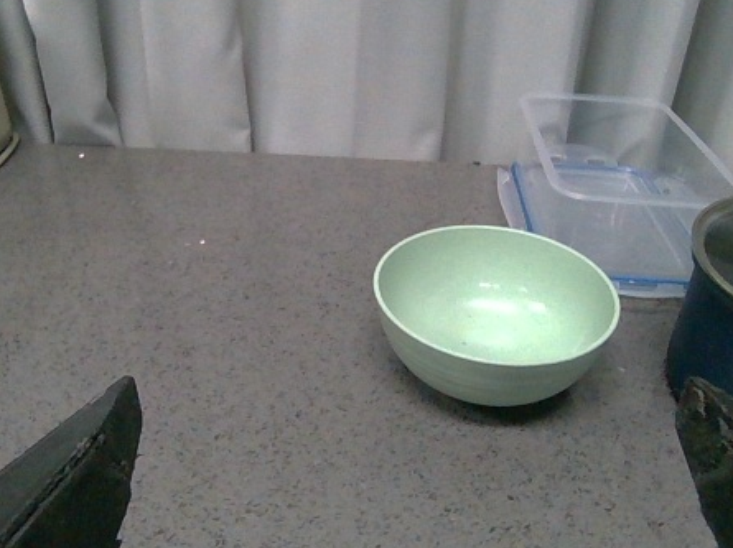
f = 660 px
<question>Given the spot at pixel (559,76) and the spot at pixel (129,352), return the one closer to the camera.</question>
<answer>spot at pixel (129,352)</answer>
<question>Does the photo show a green bowl? Return a boolean.</question>
<answer>True</answer>
<question>How far is the spot at pixel (639,341) from me, looking through this camera? (Unit: mm) Digits only.</question>
<answer>433</answer>
